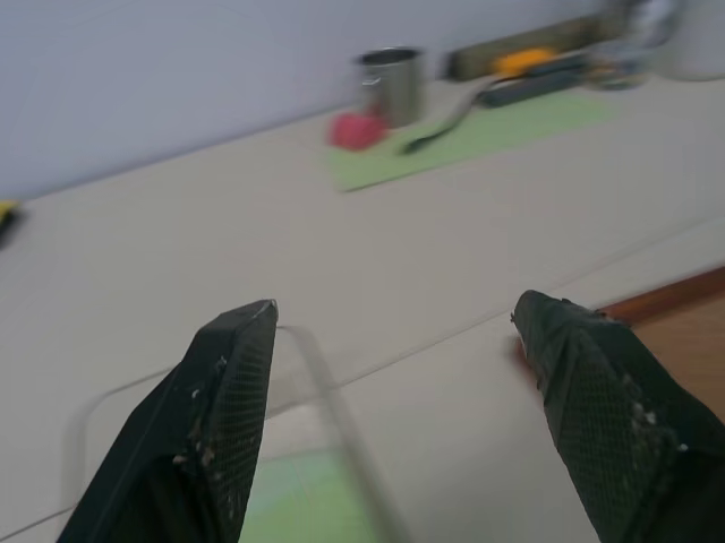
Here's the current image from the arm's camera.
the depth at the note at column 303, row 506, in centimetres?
19.1 centimetres.
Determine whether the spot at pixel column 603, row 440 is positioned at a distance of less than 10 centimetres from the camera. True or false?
True.
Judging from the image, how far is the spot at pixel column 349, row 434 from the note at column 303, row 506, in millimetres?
39 millimetres.
